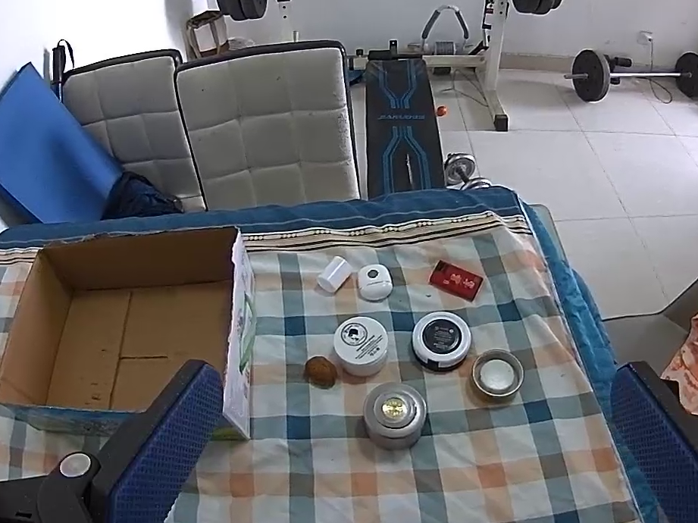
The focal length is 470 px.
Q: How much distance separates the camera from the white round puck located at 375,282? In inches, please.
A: Looking through the camera, the white round puck located at 375,282 is about 25.1 inches away.
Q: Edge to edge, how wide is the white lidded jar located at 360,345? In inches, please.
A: For the white lidded jar located at 360,345, the width is 2.7 inches.
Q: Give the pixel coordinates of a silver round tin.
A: 394,414
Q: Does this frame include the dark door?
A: no
